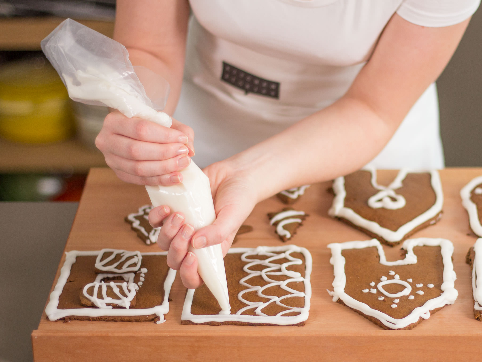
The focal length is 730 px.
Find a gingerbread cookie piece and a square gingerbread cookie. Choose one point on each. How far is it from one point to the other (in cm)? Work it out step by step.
Gingerbread cookie piece: at (394, 280), depth ~ 88.1 cm
Square gingerbread cookie: at (254, 283), depth ~ 88.1 cm
Offset in the image plane ~ 16.9 cm
Depth offset = 88.1 - 88.1 = 0.0 cm
Straight-line distance = sqrt(offset in the image plane**2 + depth offset**2) = sqrt(16.9**2 + 0.0**2) = 16.9 cm
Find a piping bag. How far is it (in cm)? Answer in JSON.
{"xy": [144, 101], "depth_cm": 80.5}
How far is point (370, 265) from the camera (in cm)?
91.2
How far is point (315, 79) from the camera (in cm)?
106.9
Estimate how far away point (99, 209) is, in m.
1.024
